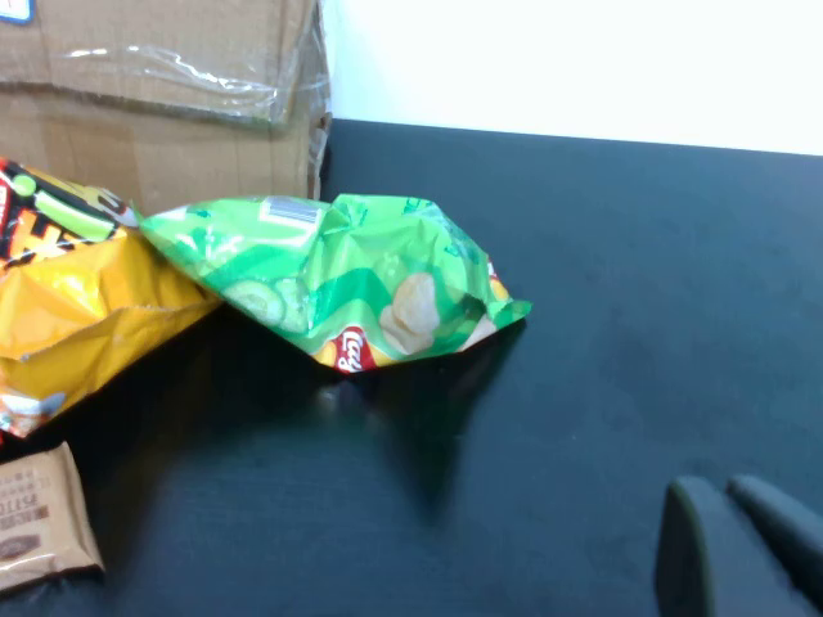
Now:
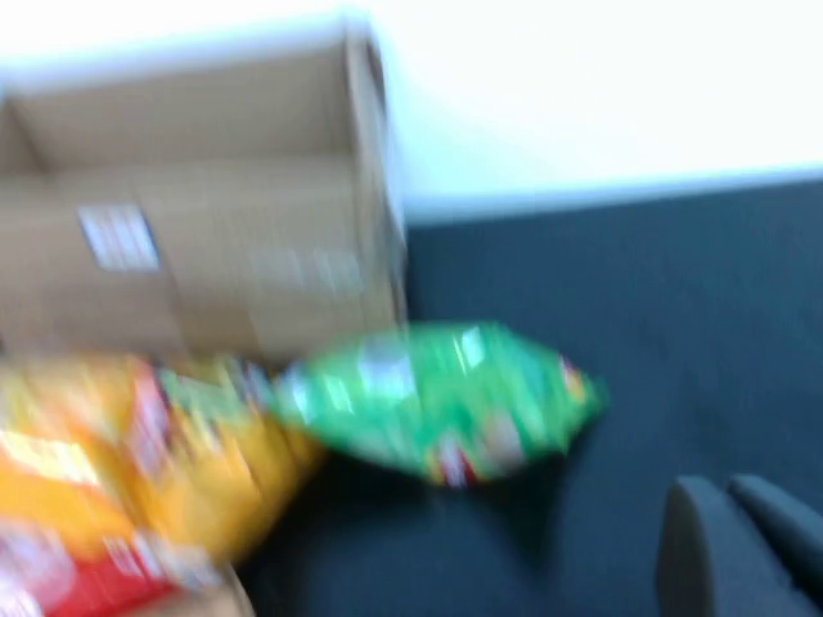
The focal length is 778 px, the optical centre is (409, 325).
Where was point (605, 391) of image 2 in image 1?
[525, 302]
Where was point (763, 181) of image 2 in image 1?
[699, 146]
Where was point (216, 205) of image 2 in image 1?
out of view
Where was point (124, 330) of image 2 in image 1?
out of view
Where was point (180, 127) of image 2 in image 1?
out of view
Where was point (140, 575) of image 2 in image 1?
out of view
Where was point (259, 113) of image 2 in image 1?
out of view
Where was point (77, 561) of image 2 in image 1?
out of view
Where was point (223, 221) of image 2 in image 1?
out of view
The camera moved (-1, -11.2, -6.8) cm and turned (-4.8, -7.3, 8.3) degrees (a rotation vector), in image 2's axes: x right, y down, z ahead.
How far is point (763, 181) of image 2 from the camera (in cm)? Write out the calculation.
Same point in image 1: (699, 146)
Lens distortion: small
Corrected for the turn = (699, 146) rotated by (4.8, 7.3, -8.3) degrees = (790, 12)
Disparity in y = 12 - 181 = -169 px
Pixels from centre = 12 - 325 = -313 px
Depth = (focal length * move down - pixels from centre * move ahead) / disparity = (778 * (-11.2) - (-313) * (-6.8)) / (-169) = (-8713.6 - 2128.4) / (-169) = -10842 / (-169) = 64.2 cm
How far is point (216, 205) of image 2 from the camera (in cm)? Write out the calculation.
Same point in image 1: out of view, so can't triangulate
Depth ≈ 42.5 cm
